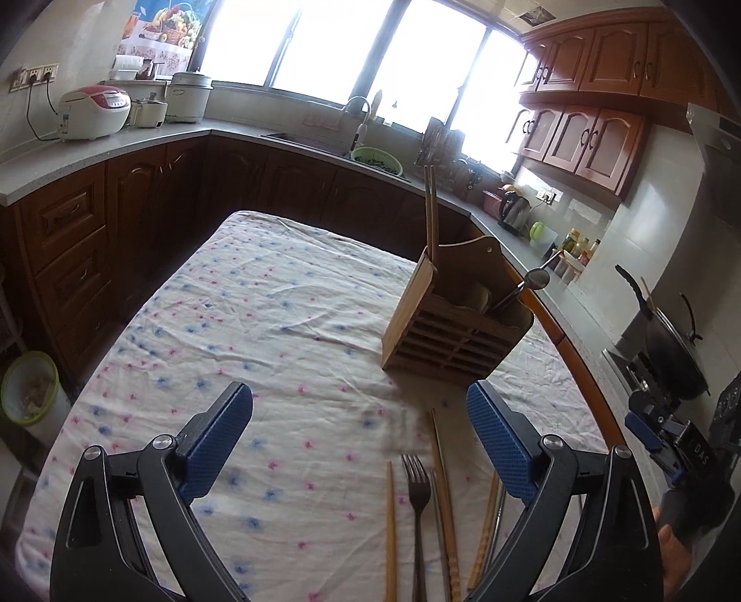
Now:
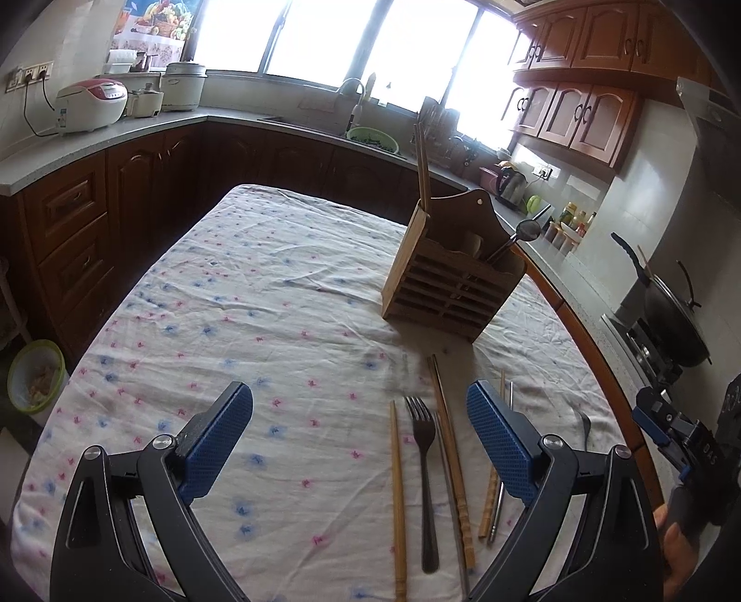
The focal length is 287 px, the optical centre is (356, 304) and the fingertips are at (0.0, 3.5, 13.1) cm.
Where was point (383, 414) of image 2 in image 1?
[379, 476]
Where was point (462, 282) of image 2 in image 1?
[467, 337]
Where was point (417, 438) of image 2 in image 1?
[412, 500]
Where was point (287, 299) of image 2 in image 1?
[284, 349]
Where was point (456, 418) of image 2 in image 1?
[452, 473]
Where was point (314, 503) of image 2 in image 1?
[309, 563]
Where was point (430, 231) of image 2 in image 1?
[437, 286]
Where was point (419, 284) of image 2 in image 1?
[422, 338]
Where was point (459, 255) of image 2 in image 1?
[465, 311]
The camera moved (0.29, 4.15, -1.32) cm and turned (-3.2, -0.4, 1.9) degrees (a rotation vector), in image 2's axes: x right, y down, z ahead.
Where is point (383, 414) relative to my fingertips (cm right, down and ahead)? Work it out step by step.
Match in image 1: (379, 476)
Lens distortion: too large to triangulate
Estimated depth ≈ 24.6 cm
Right of the camera ≈ 2.4 cm
Down from the camera ≈ 10.1 cm
From the fingertips = (right, down, depth) - fingertips = (2.4, 10.1, 24.6) - (0.0, 3.5, 13.1) = (2.4, 6.6, 11.5) cm
Between the fingers? no
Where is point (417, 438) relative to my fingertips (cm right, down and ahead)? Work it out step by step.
Match in image 1: (412, 500)
Lens distortion: too large to triangulate
Estimated depth ≈ 22.6 cm
Right of the camera ≈ 5.3 cm
Down from the camera ≈ 11.7 cm
From the fingertips = (right, down, depth) - fingertips = (5.3, 11.7, 22.6) - (0.0, 3.5, 13.1) = (5.3, 8.2, 9.5) cm
Between the fingers? no
